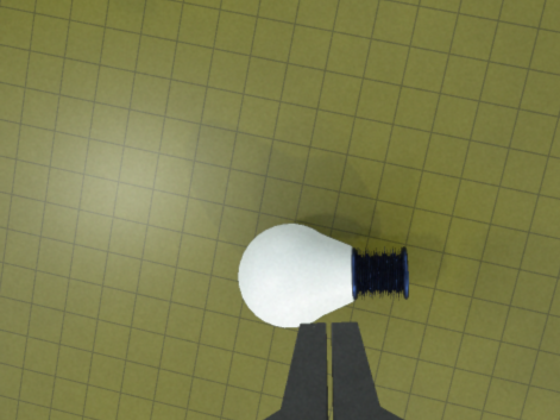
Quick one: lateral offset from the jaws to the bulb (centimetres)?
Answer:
left 0.4 centimetres
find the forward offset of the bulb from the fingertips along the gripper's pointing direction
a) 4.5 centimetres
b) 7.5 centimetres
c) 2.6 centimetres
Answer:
a) 4.5 centimetres
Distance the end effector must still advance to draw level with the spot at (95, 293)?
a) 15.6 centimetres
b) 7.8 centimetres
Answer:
b) 7.8 centimetres
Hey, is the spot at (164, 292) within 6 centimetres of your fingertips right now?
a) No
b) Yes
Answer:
a) No
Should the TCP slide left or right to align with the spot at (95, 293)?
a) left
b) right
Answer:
a) left
